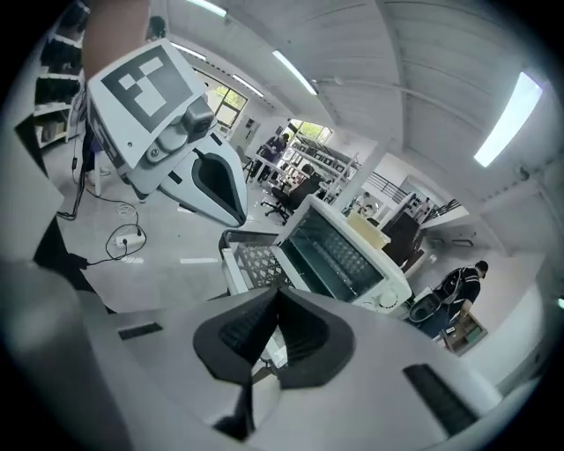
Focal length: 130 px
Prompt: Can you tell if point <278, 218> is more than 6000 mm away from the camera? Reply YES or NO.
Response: NO

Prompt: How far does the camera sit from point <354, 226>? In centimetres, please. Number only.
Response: 42.0

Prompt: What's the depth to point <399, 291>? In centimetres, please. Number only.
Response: 24.4

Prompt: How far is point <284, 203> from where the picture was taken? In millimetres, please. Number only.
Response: 2506

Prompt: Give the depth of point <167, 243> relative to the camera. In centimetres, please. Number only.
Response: 91.7

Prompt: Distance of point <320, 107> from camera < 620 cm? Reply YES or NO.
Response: YES

